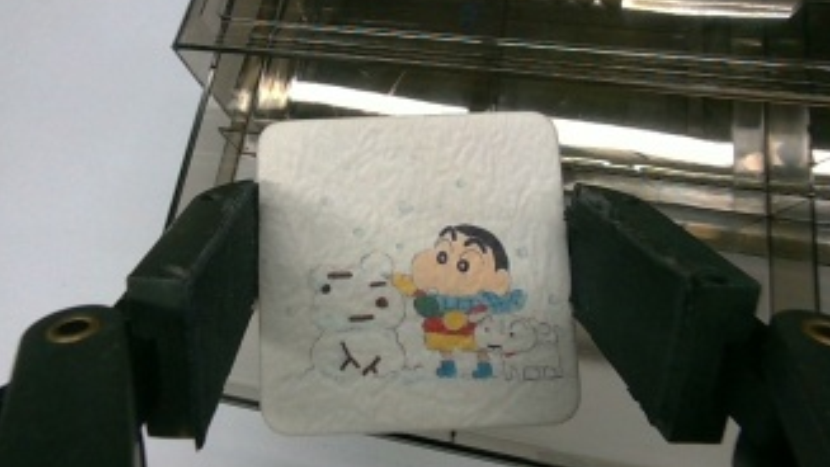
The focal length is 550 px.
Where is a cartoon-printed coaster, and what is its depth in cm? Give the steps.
Location: (420, 331)
Opposite edges: (411, 116), (421, 426)
Size in the image = √((421 − 411)² + (426 − 116)²) = 310 px
Physical size ≈ 5.4 cm
Distance from the camera = focal length × physical size / size in the image = 550 × 5.4 / 310 = 9.6 cm
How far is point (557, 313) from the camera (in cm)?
9.4
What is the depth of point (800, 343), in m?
0.06
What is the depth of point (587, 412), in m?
0.19
